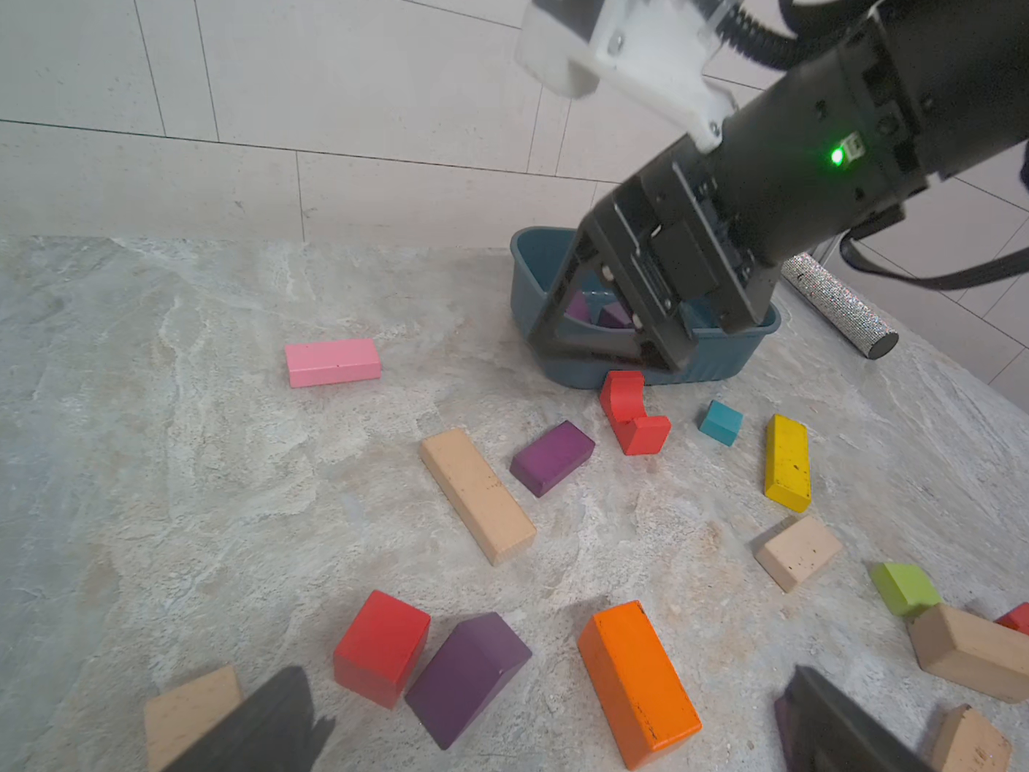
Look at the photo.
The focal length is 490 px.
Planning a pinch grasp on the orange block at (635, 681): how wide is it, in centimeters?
Roughly 3.8 cm.
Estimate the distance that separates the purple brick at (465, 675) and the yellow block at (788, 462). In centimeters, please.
Roughly 28.2 cm.
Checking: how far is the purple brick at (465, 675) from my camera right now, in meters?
Roughly 0.212 m.
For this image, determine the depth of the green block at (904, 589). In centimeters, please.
Roughly 31.6 cm.
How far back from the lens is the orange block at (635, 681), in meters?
Roughly 0.224 m.
